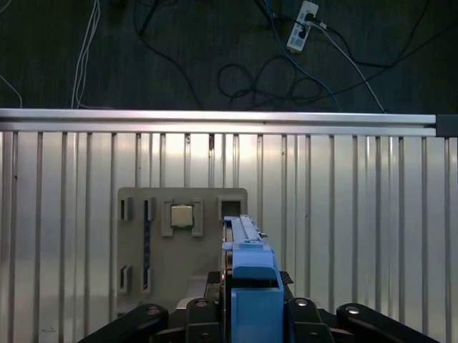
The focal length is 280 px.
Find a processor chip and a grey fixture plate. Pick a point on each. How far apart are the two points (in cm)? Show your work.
Processor chip: at (180, 214), depth ≈ 44.1 cm
Grey fixture plate: at (137, 242), depth ≈ 44.9 cm
Gap across the image ≈ 8.5 cm
Depth gap = 44.9 − 44.1 = 0.8 cm
Distance = √(gap across the image² + depth gap²) = √(8.5² + 0.8²) = 8.5 cm
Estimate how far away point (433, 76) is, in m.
1.343
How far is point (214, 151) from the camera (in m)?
0.470
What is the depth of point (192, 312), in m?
0.108
